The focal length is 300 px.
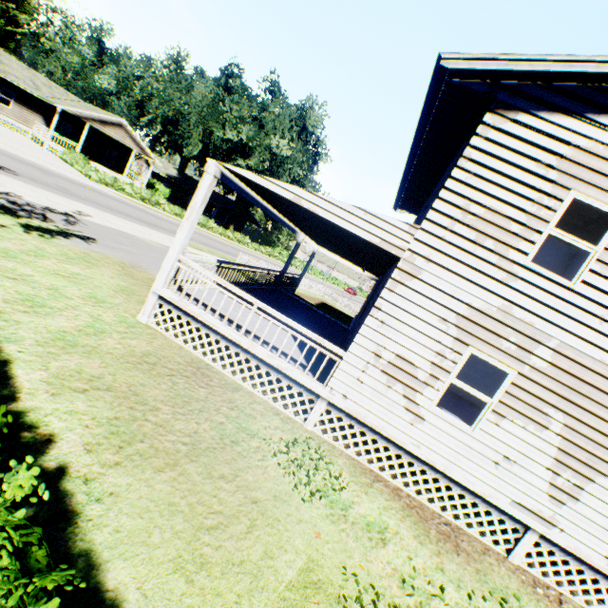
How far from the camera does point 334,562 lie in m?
4.24

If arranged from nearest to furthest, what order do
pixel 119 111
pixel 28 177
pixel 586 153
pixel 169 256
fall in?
pixel 586 153, pixel 169 256, pixel 28 177, pixel 119 111

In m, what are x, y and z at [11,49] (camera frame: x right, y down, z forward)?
(-35.70, -31.06, 37.16)

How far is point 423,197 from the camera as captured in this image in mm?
12766

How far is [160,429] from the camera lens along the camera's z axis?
191 inches

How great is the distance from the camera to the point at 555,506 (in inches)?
242

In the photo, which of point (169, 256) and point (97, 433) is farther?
point (169, 256)

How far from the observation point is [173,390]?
5.93 metres

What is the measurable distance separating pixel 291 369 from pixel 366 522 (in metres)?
3.26

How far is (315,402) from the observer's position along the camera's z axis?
7.16 m

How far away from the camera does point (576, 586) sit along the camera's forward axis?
20.4 feet

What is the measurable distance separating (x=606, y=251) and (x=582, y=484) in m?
4.57

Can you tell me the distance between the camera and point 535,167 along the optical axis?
590cm

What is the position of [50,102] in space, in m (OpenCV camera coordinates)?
(-24.16, -19.27, 29.02)

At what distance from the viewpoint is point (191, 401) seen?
5910mm

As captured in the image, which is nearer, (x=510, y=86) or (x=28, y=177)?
(x=510, y=86)

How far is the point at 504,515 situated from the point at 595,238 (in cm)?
806

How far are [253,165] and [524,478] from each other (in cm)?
3970

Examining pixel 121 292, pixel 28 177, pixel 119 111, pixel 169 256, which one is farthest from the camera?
pixel 119 111

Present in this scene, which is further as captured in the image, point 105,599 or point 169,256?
point 169,256

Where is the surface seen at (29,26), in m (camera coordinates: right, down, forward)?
(-45.75, -46.39, 50.75)

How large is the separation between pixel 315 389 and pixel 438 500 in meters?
3.93

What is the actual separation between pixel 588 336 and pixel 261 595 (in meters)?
6.97
